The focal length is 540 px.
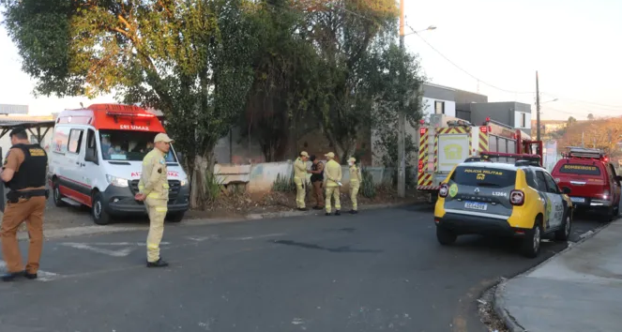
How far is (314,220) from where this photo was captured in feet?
47.7

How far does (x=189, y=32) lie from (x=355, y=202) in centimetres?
708

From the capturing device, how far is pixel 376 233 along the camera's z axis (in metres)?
12.3

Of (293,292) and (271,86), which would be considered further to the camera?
(271,86)

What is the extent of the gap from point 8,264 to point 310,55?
13307mm

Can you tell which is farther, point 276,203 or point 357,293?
point 276,203

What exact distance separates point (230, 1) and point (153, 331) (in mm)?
11130

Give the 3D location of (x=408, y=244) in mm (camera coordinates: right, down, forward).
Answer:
(1948, 1564, 10795)

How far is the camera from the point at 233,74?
14833mm

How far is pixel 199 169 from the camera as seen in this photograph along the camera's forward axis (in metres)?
15.6

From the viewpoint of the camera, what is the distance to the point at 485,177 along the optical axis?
975 cm

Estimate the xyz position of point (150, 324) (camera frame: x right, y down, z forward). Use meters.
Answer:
(-1.60, 1.58, 5.39)

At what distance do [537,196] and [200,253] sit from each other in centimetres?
608

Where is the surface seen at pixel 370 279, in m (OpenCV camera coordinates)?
(0.84, 1.61, 7.68)

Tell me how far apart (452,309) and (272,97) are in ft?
49.9

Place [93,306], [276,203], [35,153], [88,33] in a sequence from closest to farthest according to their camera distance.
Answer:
1. [93,306]
2. [35,153]
3. [88,33]
4. [276,203]

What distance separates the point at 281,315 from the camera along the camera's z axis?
19.1 ft

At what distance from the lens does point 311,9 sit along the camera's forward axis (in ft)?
65.8

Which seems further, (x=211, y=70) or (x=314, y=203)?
(x=314, y=203)

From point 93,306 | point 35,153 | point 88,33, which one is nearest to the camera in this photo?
point 93,306

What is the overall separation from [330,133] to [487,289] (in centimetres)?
1476

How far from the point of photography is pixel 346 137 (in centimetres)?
2215

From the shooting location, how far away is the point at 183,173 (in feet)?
42.7
